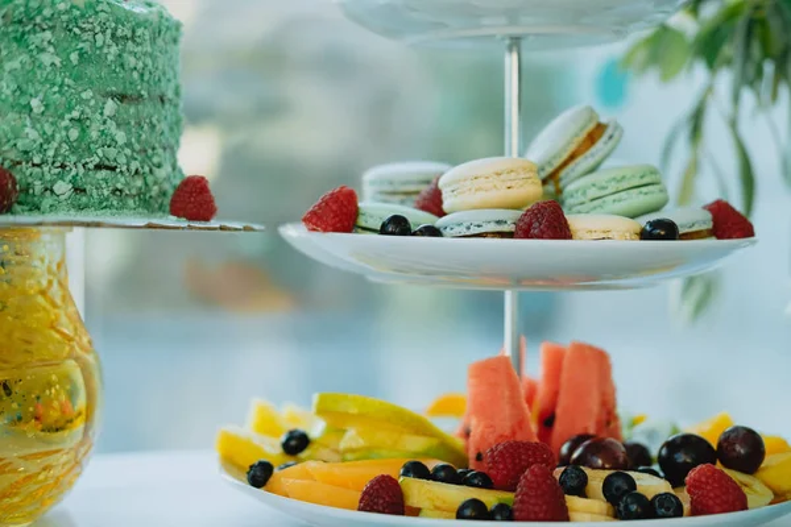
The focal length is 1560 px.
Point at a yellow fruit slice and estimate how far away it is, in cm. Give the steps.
Position in the image: (384, 420)
Opposite edges: (314, 398), (464, 447)
Size in pixels = √((464 - 314)² + (447 - 398)²) = 158 px
Physical size ≈ 7.0 cm
Depth = focal length · physical size / size in pixels = 1560 · 7.0 / 158 = 69.1 cm
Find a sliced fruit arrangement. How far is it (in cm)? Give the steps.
Position in the image: (509, 453)
Opposite edges: (216, 445), (790, 461)
Size in pixels = √((790 - 216)² + (461 - 445)²) = 574 px
Physical size ≈ 24.7 cm
Depth = focal length · physical size / size in pixels = 1560 · 24.7 / 574 = 67.1 cm
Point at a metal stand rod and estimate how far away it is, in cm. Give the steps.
Position in the image: (513, 150)
Opposite edges: (513, 37), (518, 374)
Size in pixels = √((518 - 513)² + (374 - 37)²) = 337 px
Physical size ≈ 15.7 cm
Depth = focal length · physical size / size in pixels = 1560 · 15.7 / 337 = 72.7 cm
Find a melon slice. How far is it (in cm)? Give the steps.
Position in the image: (496, 407)
Opposite edges: (481, 468), (497, 357)
Size in pixels = √((497 - 481)² + (468 - 357)²) = 112 px
Physical size ≈ 4.9 cm
Depth = focal length · physical size / size in pixels = 1560 · 4.9 / 112 = 68.3 cm
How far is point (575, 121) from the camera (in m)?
0.708
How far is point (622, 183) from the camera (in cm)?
67.6
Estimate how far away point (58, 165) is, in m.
0.602
